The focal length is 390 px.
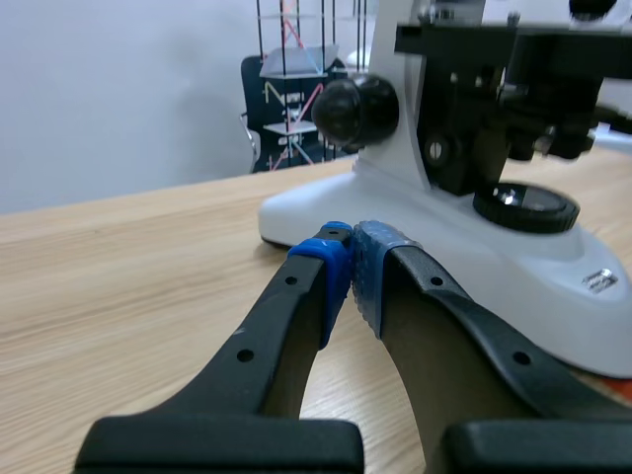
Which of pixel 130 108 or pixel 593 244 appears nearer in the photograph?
pixel 593 244

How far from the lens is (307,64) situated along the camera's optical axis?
47.82 inches

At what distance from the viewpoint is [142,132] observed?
1.205 metres

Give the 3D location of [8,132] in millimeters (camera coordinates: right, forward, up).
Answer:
(-836, 1033, 300)

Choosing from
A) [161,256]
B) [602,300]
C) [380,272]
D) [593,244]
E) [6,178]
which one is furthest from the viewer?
[6,178]

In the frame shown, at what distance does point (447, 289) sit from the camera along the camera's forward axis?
0.089 metres

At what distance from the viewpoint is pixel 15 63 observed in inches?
38.79

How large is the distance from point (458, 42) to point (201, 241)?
265mm

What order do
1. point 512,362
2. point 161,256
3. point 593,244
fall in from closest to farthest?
1. point 512,362
2. point 593,244
3. point 161,256

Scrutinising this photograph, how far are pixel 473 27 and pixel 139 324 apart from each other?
10.57 inches

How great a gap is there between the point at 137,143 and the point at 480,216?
3.962 feet

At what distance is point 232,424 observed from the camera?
0.045 metres

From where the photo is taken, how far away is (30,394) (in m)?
0.214

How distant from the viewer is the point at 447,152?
0.266m

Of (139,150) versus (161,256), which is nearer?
(161,256)

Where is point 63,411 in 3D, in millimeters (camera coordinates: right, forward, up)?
(-138, 206, -90)

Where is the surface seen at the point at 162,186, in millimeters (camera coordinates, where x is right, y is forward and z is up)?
(-530, 1307, 196)

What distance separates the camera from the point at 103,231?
1.232ft

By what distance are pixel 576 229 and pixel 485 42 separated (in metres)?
0.139

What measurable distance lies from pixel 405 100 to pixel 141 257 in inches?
9.98

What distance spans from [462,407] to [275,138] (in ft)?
4.113

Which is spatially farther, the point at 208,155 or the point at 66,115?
the point at 208,155

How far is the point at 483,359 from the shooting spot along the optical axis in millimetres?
68
